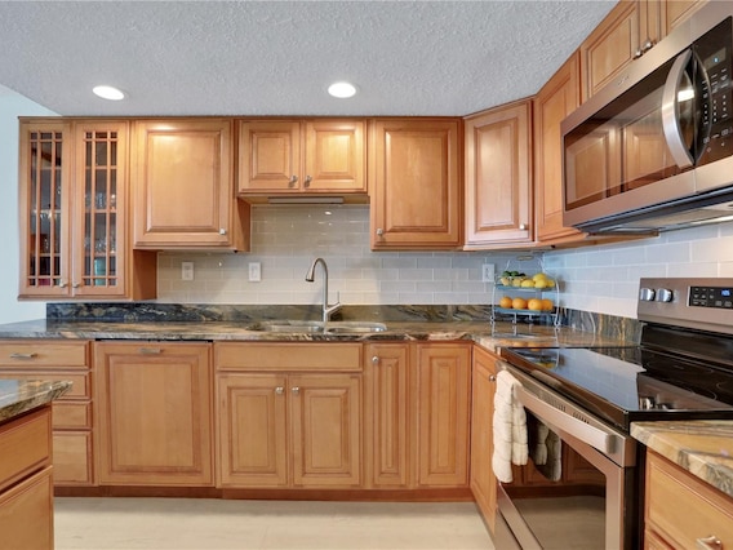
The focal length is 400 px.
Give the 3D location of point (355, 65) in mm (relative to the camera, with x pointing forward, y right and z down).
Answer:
(1742, -46, -905)

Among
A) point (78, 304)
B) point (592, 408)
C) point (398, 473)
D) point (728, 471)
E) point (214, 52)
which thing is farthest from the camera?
point (78, 304)

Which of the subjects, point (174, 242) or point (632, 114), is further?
point (174, 242)

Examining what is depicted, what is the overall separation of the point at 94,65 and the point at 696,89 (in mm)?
2163

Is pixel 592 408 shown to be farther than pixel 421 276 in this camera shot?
No

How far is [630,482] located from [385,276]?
1.83 m

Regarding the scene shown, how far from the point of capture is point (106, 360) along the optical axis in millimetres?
2043

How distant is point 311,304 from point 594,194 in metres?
1.73

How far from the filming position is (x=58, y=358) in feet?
6.65

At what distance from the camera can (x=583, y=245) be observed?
2020mm

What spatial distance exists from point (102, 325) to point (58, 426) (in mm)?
536

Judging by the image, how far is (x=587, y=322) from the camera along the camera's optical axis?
79.1 inches

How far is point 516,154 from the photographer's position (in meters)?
2.05

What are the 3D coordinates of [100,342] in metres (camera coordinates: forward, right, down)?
(2.04, -1.34, 0.34)

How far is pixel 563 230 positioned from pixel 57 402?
2.52 metres

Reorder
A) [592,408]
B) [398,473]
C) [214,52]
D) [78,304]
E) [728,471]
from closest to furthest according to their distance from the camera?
[728,471], [592,408], [214,52], [398,473], [78,304]

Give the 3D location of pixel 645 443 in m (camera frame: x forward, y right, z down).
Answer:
(0.77, 0.53, 0.32)

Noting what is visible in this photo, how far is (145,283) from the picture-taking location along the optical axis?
242cm

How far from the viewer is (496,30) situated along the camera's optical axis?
59.0 inches

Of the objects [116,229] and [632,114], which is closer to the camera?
[632,114]

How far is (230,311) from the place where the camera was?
8.40 feet

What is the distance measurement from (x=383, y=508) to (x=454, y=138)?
6.51ft

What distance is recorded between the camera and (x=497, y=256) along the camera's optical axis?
254cm
